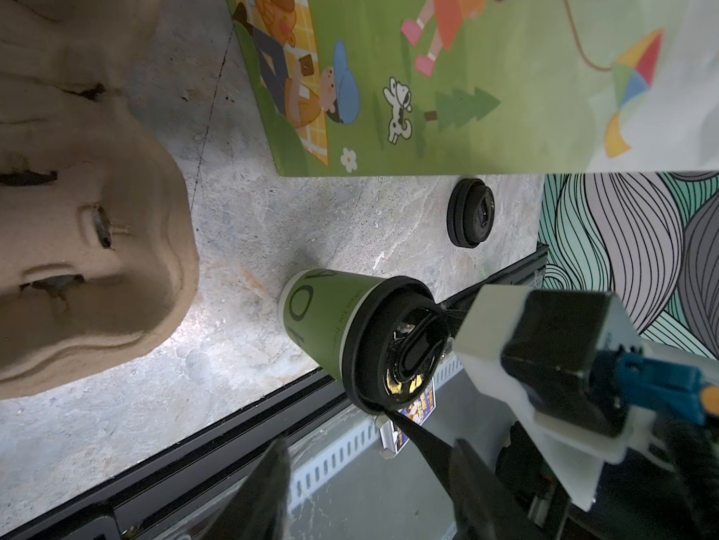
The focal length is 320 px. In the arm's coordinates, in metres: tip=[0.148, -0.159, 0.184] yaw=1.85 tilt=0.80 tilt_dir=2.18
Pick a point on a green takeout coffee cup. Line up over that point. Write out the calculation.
Green takeout coffee cup: pixel (331, 313)
Where the gripper would land: (180, 304)
Error right in the image ≈ 0.070 m
Error up in the image ≈ -0.004 m
Image right, in the arm's axes = (cos(yaw), sin(yaw)) = (cos(1.85), sin(1.85)) = (-0.276, 0.961)
Image up, in the arm's axes = (-sin(yaw), cos(yaw)) = (-0.961, -0.276)
Move = error right · image right + error up · image up = 0.070 · (-0.276, 0.961) + (-0.004) · (-0.961, -0.276) = (-0.015, 0.068) m
Target = tip + move = (0.148, -0.159) + (-0.015, 0.068) = (0.133, -0.091) m
Length of the move = √((-0.015)² + 0.068²) = 0.070 m
Lined up to begin with (within 0.02 m)? 0.070 ≥ 0.02, so no
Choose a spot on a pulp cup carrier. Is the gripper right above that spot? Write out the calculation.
Pulp cup carrier: pixel (41, 198)
Where the gripper would land: (180, 304)
Error right in the image ≈ -0.056 m
Error up in the image ≈ 0.067 m
Image right, in the arm's axes = (cos(yaw), sin(yaw)) = (cos(1.85), sin(1.85)) = (-0.276, 0.961)
Image up, in the arm's axes = (-sin(yaw), cos(yaw)) = (-0.961, -0.276)
Move = error right · image right + error up · image up = -0.056 · (-0.276, 0.961) + 0.067 · (-0.961, -0.276) = (-0.049, -0.072) m
Target = tip + move = (0.148, -0.159) + (-0.049, -0.072) = (0.099, -0.231) m
Length of the move = √((-0.049)² + (-0.072)²) = 0.087 m
Lined up (within 0.02 m)? 0.087 ≥ 0.02, so no
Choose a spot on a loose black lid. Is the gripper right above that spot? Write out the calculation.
Loose black lid: pixel (469, 213)
Where the gripper would land: (180, 304)
Error right in the image ≈ 0.337 m
Error up in the image ≈ 0.043 m
Image right, in the arm's axes = (cos(yaw), sin(yaw)) = (cos(1.85), sin(1.85)) = (-0.276, 0.961)
Image up, in the arm's axes = (-sin(yaw), cos(yaw)) = (-0.961, -0.276)
Move = error right · image right + error up · image up = 0.337 · (-0.276, 0.961) + 0.043 · (-0.961, -0.276) = (-0.134, 0.312) m
Target = tip + move = (0.148, -0.159) + (-0.134, 0.312) = (0.014, 0.153) m
Length of the move = √((-0.134)² + 0.312²) = 0.340 m
Lined up (within 0.02 m)? 0.340 ≥ 0.02, so no
